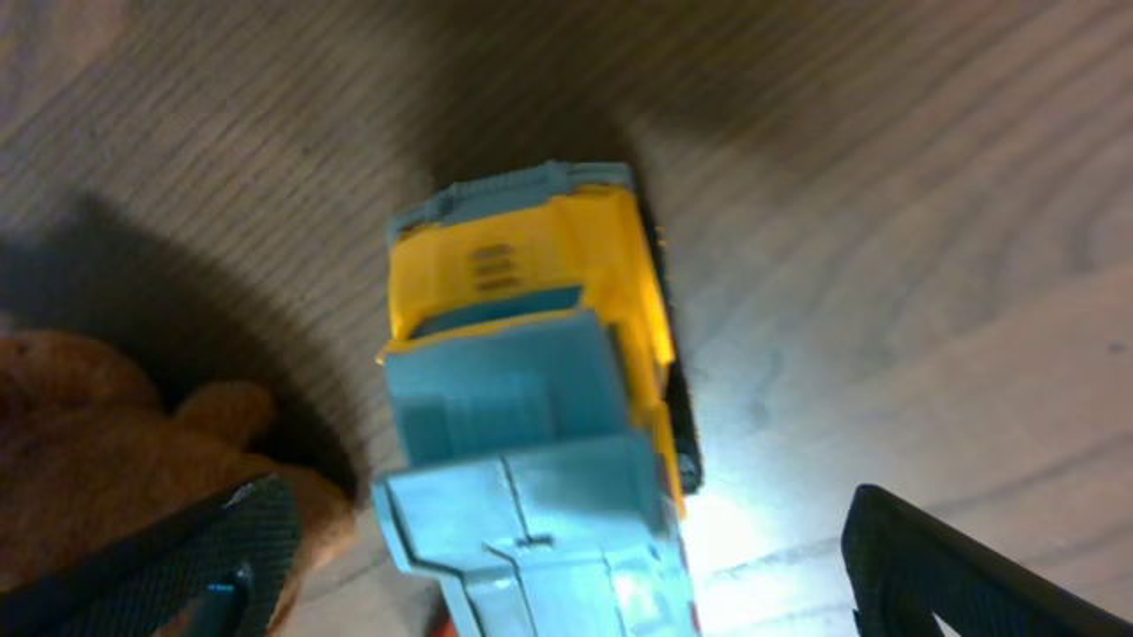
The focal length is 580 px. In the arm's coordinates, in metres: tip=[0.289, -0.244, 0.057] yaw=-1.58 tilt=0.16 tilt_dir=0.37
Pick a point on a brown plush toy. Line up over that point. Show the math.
Brown plush toy: pixel (112, 462)
Spot straight below the gripper: (560, 521)
Gap right in the image: about -0.108 m
Gap up in the image: about -0.011 m (measured parallel to the ground, though from here the point appears above the landing spot)
Image right, in the arm's axes = (cos(yaw), sin(yaw)) = (cos(-1.58), sin(-1.58)) = (-0.009, -1.000)
Image up, in the arm's axes = (-sin(yaw), cos(yaw)) = (1.000, -0.009)
Move = gap right * image right + gap up * image up = -0.108 * (-0.009, -1.000) + (-0.011) * (1.000, -0.009) = (-0.010, 0.108) m
Target = tip + move = (0.289, -0.244) + (-0.010, 0.108) = (0.279, -0.136) m
Distance to move = sqrt((-0.010)^2 + 0.108^2) = 0.108 m
Lined up before moving (within 0.02 m)? 0.108 >= 0.02, so no
